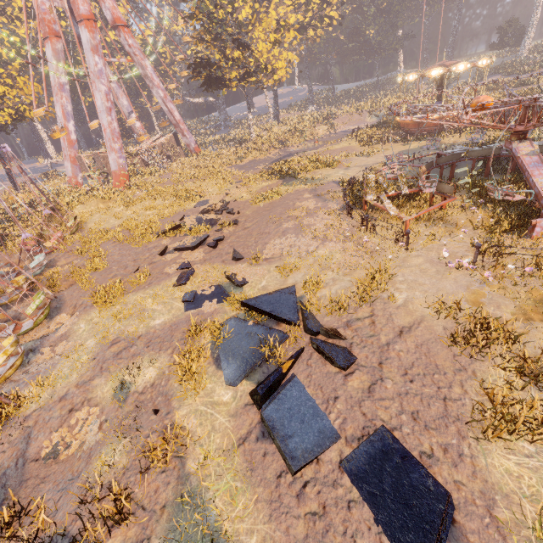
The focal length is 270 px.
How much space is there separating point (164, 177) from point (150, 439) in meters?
31.8

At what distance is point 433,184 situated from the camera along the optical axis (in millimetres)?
10641

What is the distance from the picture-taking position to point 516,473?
13.8ft

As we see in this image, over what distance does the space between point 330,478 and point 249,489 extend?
139 cm

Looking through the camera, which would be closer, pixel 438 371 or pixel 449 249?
pixel 438 371

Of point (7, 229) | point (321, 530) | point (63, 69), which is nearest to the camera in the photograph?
point (321, 530)

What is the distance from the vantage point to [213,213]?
17.3m

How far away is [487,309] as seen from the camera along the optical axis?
6.63 m

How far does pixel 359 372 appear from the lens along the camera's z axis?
618 cm

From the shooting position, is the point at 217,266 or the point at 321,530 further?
the point at 217,266

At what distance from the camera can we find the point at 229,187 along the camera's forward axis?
71.4ft

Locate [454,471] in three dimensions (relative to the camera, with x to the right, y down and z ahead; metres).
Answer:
(2.94, 3.21, 4.36)

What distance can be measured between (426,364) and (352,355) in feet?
5.15

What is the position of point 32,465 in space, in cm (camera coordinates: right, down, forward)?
(-522, 424, 593)

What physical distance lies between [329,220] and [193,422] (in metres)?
9.88

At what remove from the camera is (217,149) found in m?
41.8

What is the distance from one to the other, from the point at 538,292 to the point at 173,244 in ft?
47.0

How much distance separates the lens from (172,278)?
37.4 feet

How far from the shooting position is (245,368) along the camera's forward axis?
21.8 feet

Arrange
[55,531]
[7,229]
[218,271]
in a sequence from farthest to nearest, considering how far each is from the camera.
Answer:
[7,229] > [218,271] > [55,531]

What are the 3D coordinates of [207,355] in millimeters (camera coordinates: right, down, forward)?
(-1666, 2174, 7062)

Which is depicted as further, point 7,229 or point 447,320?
point 7,229

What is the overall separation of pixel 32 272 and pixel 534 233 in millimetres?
21559
